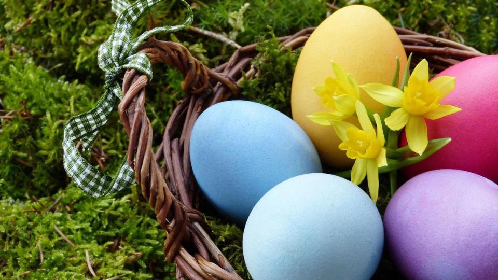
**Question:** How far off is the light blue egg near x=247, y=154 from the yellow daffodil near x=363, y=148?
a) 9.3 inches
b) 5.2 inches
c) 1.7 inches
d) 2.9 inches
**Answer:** c)

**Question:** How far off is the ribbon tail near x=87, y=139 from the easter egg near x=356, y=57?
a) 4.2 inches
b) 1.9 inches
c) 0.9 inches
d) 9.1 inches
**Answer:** a)

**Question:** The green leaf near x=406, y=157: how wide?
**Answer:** 0.3 inches

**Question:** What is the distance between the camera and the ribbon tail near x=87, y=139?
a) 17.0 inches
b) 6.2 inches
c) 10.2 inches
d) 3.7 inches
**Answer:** c)

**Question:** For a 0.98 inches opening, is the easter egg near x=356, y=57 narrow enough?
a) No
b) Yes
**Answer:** a)

